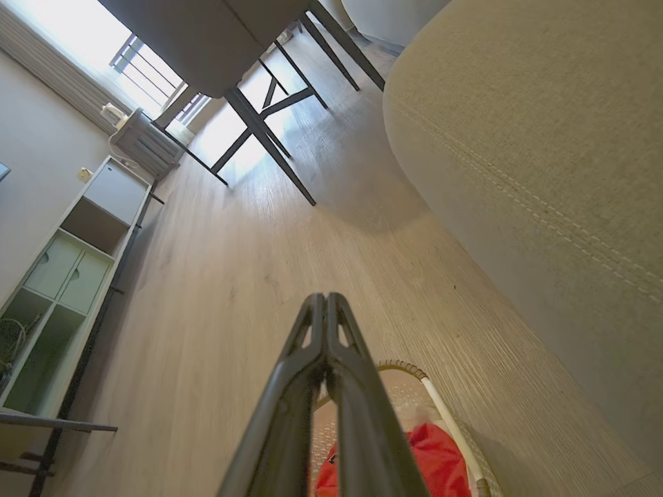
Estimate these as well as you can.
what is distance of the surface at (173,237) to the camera 210 centimetres.
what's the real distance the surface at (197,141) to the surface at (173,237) 176 centimetres.
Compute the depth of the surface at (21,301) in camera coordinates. 153 centimetres.
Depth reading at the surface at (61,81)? 317 centimetres.
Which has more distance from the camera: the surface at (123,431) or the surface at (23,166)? The surface at (23,166).
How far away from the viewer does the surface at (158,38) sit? 77 centimetres.
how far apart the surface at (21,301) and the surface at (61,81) 277 centimetres.
